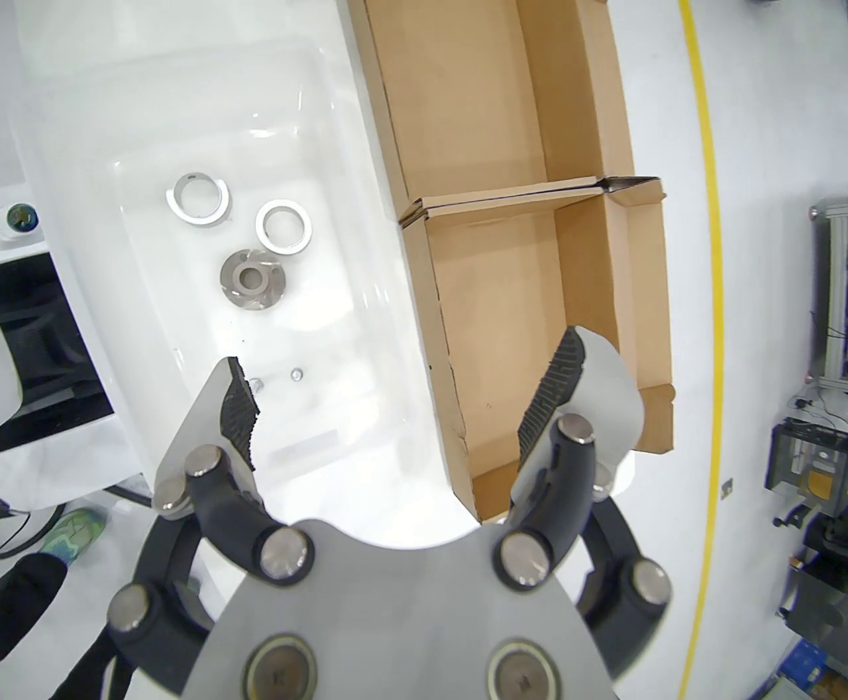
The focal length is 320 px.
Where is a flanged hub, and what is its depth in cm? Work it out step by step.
Location: (250, 278)
Opposite edges: (252, 249), (252, 310)
Size in pixels = 310 - 249 = 61 px
Real size ~ 5.5 cm
Depth = focal length * real size / size in pixels = 320 * 5.5 / 61 = 28.9 cm
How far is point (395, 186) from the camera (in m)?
0.302
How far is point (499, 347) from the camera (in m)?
0.388
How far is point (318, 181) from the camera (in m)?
0.306
